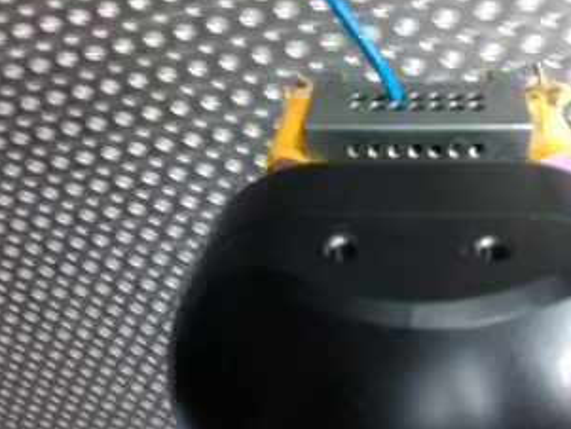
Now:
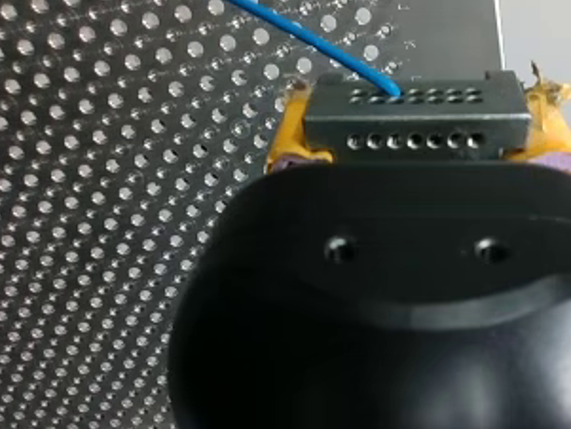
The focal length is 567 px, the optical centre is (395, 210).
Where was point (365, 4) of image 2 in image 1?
out of view
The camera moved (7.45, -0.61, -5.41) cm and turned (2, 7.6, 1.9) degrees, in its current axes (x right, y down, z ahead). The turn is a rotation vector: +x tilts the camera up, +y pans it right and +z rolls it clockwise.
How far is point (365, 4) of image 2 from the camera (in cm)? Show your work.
Same point in image 1: out of view, so can't triangulate
Estimated depth ~ 31.9 cm
